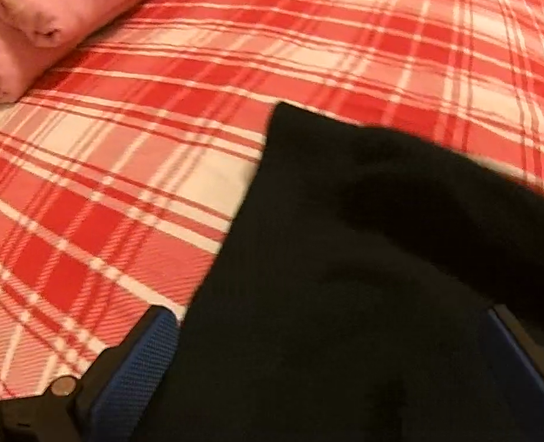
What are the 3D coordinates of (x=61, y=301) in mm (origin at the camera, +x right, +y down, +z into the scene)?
(-120, 45, 176)

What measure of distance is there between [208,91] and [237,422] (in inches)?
8.90

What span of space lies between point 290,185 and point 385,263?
66mm

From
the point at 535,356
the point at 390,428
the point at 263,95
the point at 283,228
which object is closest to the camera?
the point at 535,356

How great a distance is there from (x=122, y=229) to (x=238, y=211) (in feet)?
0.23

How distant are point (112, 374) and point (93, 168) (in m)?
0.19

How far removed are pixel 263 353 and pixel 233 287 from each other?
3.5cm

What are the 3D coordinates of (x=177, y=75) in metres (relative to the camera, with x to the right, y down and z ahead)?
(-0.084, -0.121, 0.283)

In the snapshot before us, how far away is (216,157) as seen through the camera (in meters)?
0.22

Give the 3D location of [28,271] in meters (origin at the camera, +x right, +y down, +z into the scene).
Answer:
(-0.154, 0.033, 0.188)

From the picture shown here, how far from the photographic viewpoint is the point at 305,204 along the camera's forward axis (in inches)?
7.40

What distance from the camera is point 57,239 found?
0.20m

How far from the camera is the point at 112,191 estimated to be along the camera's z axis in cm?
21.5

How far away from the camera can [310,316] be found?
15.7 cm

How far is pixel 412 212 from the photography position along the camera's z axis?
6.80 inches

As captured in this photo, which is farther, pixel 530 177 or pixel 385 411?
pixel 530 177

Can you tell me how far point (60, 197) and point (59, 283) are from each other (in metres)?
0.07

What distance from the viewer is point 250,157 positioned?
0.724ft

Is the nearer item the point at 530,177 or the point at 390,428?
the point at 390,428

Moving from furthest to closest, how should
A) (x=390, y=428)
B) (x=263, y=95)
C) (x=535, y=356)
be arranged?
1. (x=263, y=95)
2. (x=390, y=428)
3. (x=535, y=356)

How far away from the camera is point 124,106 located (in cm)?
26.4

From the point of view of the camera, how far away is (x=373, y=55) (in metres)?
0.28

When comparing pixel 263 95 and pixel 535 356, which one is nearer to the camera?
pixel 535 356
